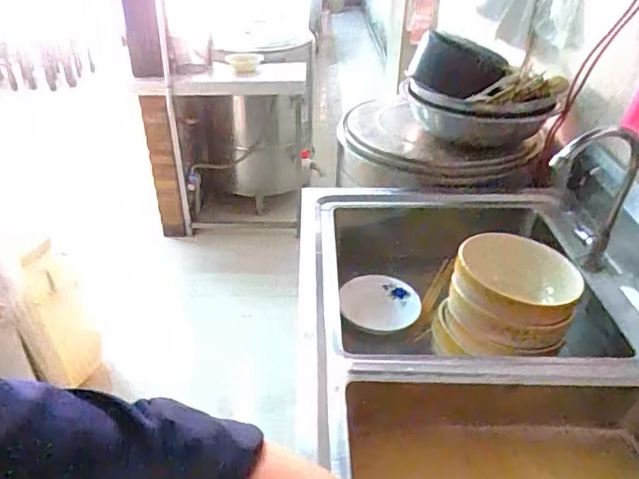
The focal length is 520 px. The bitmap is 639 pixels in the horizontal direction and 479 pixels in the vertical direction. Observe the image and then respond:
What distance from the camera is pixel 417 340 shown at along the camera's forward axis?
1044 millimetres

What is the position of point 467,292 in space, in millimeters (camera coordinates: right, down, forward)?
(266, 96, 962)

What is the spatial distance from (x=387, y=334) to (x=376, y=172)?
0.45 m

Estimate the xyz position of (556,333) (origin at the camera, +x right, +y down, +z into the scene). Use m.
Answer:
(0.390, 0.155, 0.895)

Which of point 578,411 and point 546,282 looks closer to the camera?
point 578,411

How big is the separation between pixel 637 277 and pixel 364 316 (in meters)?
0.52

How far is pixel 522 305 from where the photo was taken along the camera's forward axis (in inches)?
35.42

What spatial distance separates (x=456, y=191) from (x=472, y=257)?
1.357ft

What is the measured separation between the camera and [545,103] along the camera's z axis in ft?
4.20

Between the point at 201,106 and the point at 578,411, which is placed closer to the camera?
the point at 578,411

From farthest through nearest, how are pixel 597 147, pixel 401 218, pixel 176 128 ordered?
1. pixel 176 128
2. pixel 401 218
3. pixel 597 147

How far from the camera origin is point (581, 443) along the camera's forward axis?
0.81 metres

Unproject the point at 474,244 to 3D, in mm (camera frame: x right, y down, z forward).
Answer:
(278, 8, 966)

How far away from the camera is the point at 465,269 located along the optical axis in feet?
3.15

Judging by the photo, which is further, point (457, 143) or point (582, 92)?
point (457, 143)

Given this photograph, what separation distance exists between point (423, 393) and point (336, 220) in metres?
0.55

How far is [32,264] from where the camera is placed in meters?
1.28

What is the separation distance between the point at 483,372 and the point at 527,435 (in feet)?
0.41

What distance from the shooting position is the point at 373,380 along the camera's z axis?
2.599 feet

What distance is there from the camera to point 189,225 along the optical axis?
2362 mm

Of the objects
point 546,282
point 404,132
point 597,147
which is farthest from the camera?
point 404,132

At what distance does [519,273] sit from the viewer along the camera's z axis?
0.95 metres

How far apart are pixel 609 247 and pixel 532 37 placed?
0.88 meters
